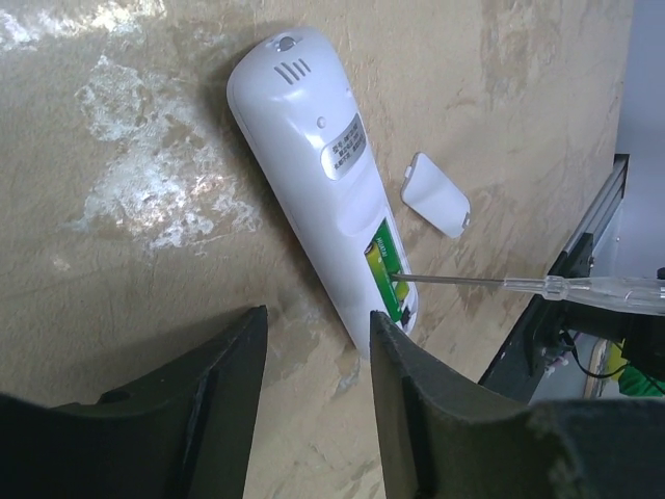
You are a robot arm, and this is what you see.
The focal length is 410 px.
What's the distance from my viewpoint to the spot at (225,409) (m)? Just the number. 0.094
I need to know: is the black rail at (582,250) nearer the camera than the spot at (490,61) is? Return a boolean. false
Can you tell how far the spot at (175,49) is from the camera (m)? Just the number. 0.110
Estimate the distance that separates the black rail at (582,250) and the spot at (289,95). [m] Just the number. 0.481
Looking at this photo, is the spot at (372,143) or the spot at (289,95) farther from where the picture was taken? spot at (372,143)
